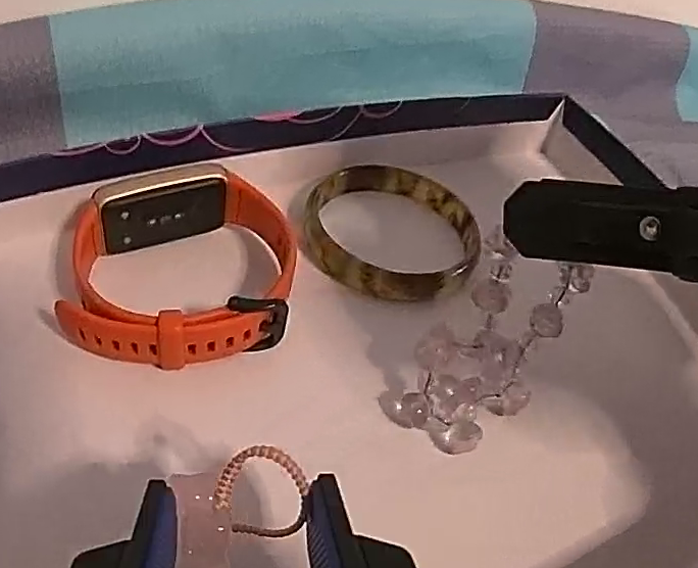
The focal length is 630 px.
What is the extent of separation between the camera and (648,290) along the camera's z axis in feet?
0.758

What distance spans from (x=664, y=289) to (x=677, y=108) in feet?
0.875

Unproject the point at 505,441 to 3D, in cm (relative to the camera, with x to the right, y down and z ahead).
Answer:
(4.5, 4.3, 17.0)

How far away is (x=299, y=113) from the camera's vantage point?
0.694 ft

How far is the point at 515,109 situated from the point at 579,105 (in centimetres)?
3.2

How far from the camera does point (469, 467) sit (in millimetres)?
162

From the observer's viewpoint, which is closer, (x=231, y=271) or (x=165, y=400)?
(x=165, y=400)

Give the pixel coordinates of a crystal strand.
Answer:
(476, 352)

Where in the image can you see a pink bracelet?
(234, 510)

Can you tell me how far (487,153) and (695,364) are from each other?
0.403 feet

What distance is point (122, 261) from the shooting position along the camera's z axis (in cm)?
18.7

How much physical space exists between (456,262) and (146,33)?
0.155m

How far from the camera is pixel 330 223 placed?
21.8 centimetres

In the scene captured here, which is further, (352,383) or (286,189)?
(286,189)

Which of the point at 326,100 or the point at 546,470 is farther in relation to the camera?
the point at 326,100

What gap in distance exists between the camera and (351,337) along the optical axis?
184 mm

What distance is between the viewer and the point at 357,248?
0.693ft

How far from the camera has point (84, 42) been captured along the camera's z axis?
22.5 cm

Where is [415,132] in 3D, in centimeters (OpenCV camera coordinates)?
(2.7, -5.9, 24.1)

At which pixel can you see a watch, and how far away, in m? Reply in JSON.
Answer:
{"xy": [180, 281], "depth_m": 0.186}
